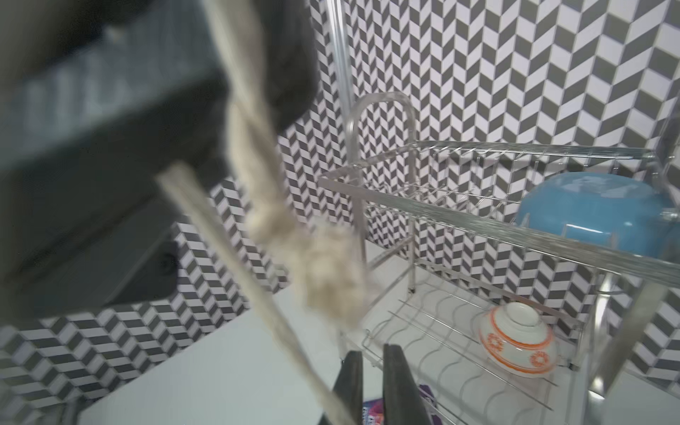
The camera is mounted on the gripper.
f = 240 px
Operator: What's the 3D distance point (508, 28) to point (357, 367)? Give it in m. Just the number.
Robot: 0.474
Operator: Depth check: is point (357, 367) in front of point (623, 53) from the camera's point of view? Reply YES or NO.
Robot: YES
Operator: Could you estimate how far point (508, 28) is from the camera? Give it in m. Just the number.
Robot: 0.353
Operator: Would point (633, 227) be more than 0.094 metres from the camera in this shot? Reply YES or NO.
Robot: YES
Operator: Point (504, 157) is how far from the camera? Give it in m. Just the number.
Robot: 0.410
